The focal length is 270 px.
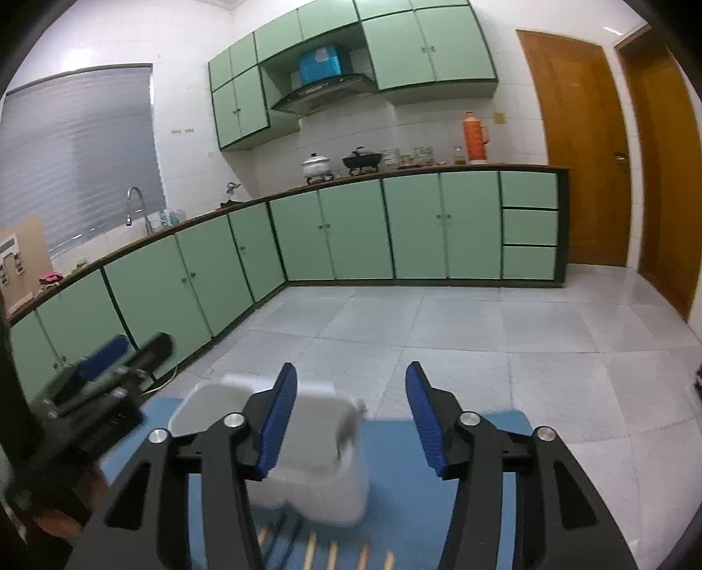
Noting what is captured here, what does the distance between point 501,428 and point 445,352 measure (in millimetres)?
947

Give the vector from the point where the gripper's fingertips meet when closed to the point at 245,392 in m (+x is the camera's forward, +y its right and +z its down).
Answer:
(0.076, -0.090, 0.042)

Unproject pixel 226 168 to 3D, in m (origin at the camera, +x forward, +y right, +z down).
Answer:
(2.171, -1.199, -1.253)

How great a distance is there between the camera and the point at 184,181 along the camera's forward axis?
176.9 centimetres

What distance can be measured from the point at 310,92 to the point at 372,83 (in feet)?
1.511

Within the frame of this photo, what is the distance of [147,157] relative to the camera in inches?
55.25

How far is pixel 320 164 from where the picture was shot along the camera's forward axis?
1934 millimetres

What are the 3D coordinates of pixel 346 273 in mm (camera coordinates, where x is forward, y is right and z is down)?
(2038, -35, -187)

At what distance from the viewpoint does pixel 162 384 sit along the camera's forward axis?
1206 millimetres

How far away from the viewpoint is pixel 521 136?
58.67 inches

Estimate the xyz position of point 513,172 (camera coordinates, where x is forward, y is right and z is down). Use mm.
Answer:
(1241, 946, -734)

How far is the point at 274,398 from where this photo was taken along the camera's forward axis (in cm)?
8.9

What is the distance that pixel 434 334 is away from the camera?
129.6 cm

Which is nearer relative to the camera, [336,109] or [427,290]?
[427,290]

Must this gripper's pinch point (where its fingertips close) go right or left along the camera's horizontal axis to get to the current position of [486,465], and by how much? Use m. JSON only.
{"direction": "right", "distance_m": 0.033}

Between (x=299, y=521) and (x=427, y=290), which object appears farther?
(x=427, y=290)

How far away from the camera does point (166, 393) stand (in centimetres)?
115.9

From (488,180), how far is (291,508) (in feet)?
5.531

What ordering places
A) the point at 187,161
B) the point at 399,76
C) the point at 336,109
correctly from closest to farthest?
the point at 399,76 < the point at 187,161 < the point at 336,109

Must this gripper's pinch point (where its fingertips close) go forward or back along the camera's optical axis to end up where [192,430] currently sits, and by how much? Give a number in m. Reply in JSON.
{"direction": "forward", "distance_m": 0.047}

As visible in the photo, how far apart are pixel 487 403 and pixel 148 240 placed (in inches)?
68.84

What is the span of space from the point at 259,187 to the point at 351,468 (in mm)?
2956

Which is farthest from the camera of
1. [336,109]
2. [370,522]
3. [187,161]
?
[336,109]

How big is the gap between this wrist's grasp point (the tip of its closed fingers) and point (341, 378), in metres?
1.052

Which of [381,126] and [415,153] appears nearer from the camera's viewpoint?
[415,153]

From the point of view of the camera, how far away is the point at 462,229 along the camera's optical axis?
5.036 ft

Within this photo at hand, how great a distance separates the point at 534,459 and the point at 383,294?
1.779 m
